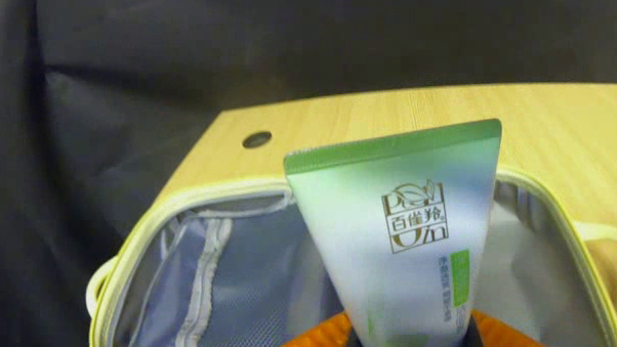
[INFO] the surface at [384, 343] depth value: 0.102m
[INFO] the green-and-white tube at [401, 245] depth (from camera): 0.077m
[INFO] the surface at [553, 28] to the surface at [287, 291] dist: 0.662m
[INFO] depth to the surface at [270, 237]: 0.364m
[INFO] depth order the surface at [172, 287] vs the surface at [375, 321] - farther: the surface at [172, 287]
